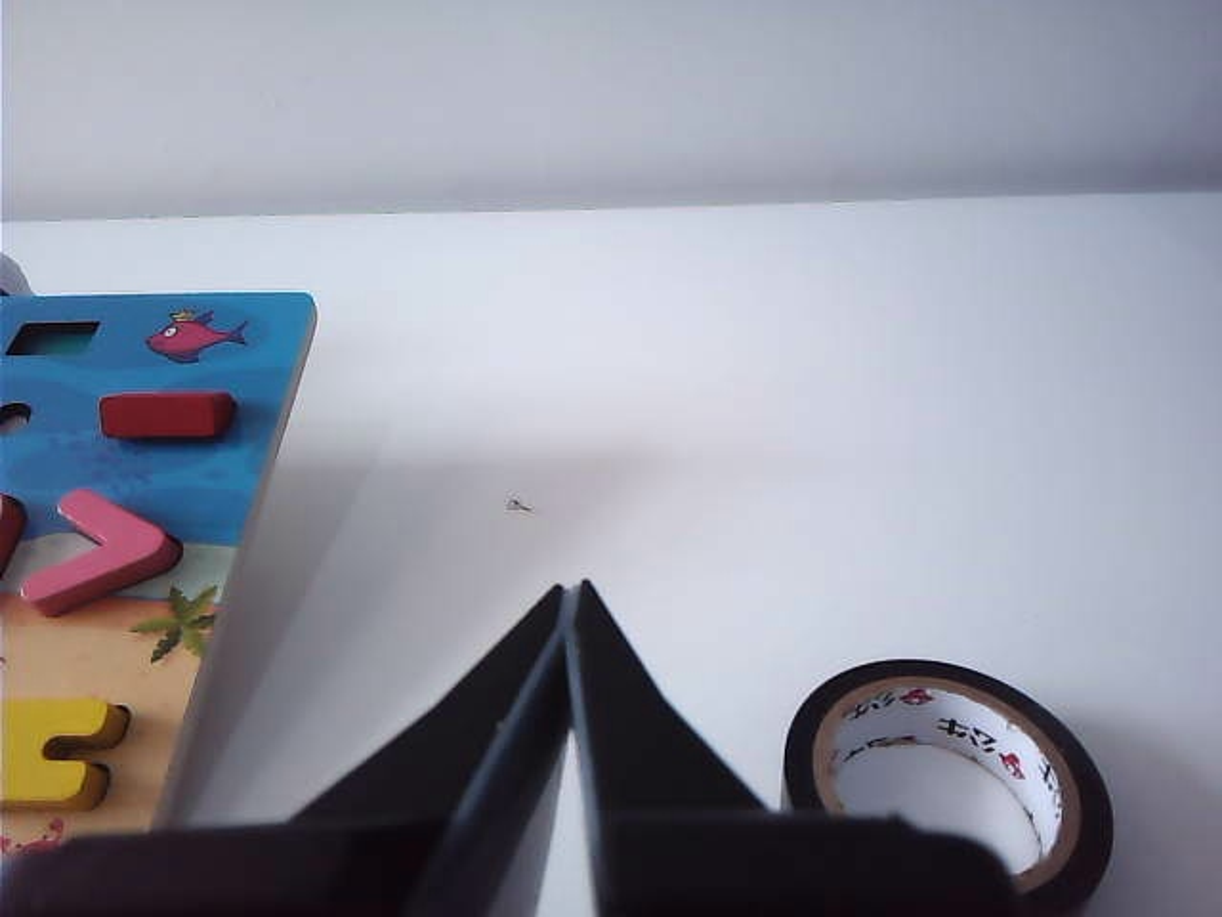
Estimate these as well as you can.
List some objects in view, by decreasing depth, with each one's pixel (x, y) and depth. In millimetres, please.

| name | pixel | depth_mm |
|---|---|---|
| wooden puzzle board | [787, 449] | 320 |
| wooden puzzle board | [140, 440] | 249 |
| red puzzle piece | [138, 415] | 245 |
| red puzzle piece | [12, 512] | 230 |
| red puzzle piece | [132, 549] | 220 |
| black tape roll | [976, 715] | 200 |
| yellow letter puzzle piece | [39, 736] | 195 |

